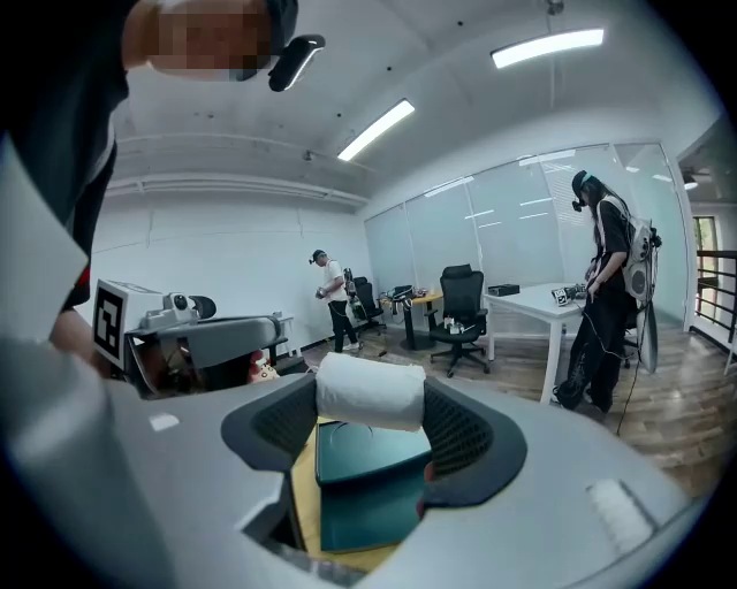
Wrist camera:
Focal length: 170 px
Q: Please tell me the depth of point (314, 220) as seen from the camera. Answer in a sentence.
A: The depth of point (314, 220) is 310.1 centimeters.
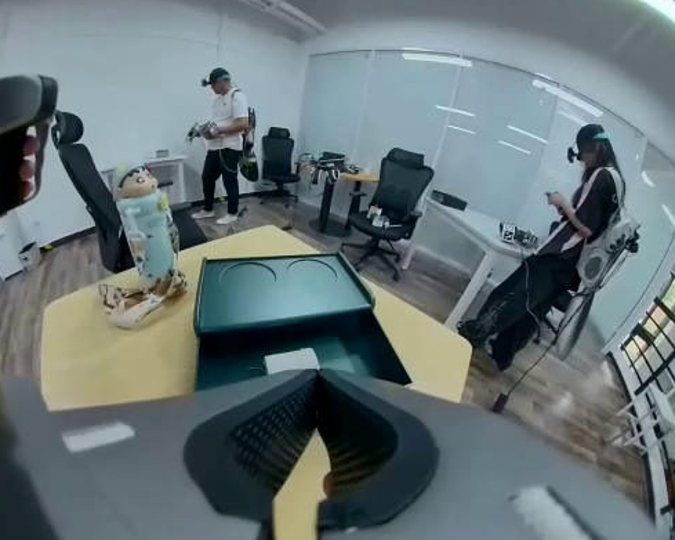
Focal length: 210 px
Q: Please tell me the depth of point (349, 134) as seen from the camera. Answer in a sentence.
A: The depth of point (349, 134) is 251.9 centimeters.
